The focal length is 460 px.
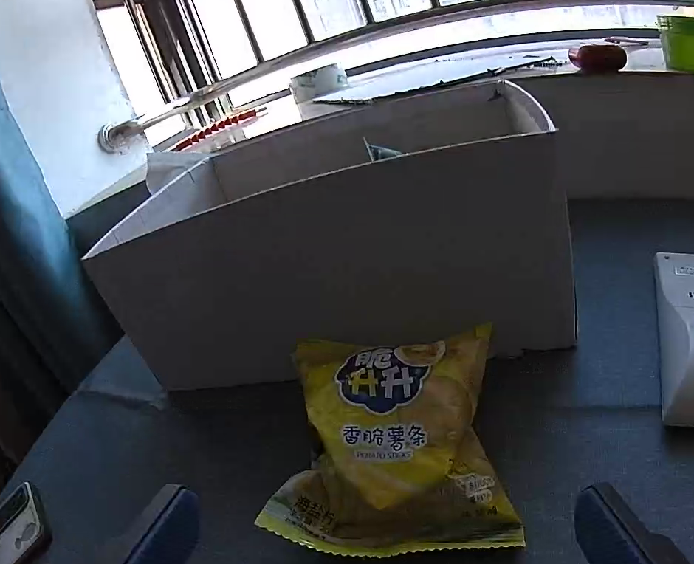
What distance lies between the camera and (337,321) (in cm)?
24.6

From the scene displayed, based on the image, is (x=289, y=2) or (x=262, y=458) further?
(x=289, y=2)

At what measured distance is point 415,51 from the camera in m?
0.86

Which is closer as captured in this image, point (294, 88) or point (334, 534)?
point (334, 534)

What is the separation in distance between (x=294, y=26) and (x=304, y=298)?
2.644ft

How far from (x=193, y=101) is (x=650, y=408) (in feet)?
3.44

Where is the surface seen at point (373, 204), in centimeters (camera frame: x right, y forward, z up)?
(1.1, 20.5, 3.6)

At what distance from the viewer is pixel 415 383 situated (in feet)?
0.58

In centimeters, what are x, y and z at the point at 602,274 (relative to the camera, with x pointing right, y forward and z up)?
(17.1, 27.3, 1.1)

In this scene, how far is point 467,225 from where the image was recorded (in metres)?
0.20

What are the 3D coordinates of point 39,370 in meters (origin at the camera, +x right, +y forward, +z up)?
(-0.545, 0.658, -0.128)

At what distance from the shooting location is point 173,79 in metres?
0.98

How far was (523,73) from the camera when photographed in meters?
0.36

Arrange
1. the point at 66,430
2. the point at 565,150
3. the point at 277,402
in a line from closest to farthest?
the point at 277,402
the point at 66,430
the point at 565,150

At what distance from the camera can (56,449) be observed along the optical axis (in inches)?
11.99

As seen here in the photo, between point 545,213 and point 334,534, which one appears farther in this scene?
point 545,213

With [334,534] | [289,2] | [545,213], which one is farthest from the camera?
[289,2]

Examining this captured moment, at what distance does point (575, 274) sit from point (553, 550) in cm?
19.7

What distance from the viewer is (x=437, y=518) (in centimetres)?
15.0

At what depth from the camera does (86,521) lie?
22.5 centimetres

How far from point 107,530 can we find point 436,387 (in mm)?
212

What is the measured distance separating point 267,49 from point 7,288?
26.71 inches

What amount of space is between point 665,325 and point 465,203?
0.13 metres
